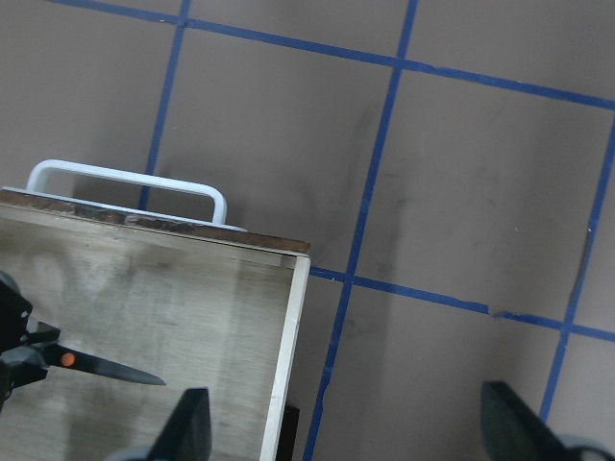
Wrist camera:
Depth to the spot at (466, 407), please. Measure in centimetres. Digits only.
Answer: 48.9
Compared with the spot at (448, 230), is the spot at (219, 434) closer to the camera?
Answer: Yes.
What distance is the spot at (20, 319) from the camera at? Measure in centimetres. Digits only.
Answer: 31.2
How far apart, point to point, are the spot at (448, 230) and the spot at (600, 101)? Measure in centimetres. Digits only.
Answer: 20.6
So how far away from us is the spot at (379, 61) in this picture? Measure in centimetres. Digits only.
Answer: 47.7
